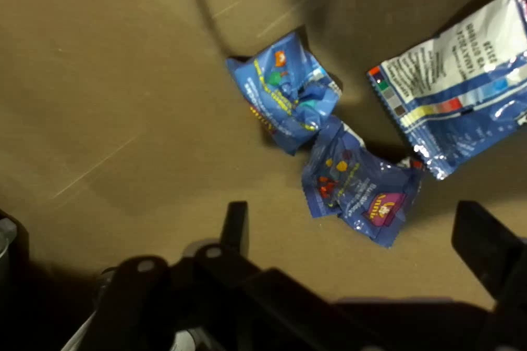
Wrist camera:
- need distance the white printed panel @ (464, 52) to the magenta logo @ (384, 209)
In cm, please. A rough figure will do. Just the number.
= 10
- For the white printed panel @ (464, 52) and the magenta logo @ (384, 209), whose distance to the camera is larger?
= magenta logo
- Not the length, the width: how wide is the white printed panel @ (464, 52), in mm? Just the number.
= 24
